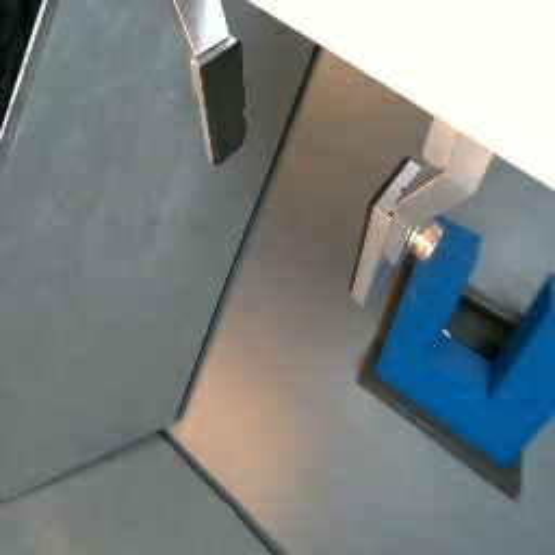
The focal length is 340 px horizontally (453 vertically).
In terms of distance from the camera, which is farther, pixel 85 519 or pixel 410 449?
pixel 85 519

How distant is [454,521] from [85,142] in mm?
384

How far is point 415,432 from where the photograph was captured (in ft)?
0.927

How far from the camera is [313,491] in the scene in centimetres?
30.7

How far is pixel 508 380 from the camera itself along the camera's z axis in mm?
209

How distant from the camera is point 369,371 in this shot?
27.1 cm

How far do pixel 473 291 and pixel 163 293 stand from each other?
0.863ft

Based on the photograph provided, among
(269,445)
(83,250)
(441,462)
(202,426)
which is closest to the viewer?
(441,462)

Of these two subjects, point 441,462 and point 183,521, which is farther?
point 183,521

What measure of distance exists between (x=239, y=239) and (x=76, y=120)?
16.1cm

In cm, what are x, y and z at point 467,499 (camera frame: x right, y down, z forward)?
(15.6, 13.3, 26.6)

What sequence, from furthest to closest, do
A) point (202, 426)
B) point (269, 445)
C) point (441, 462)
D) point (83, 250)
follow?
point (202, 426) > point (269, 445) > point (83, 250) > point (441, 462)

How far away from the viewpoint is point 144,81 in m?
0.292

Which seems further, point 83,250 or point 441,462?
point 83,250

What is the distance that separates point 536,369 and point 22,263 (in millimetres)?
382

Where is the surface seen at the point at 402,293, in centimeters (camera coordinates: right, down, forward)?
(11.2, 1.1, 29.0)

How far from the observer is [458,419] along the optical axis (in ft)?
0.788

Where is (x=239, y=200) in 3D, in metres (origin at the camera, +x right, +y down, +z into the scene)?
(-0.032, -0.057, 0.336)

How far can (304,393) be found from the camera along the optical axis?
31.7cm

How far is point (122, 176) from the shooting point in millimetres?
300

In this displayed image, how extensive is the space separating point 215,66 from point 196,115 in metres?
0.185

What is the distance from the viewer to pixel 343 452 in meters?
0.301

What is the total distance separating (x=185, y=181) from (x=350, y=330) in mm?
185
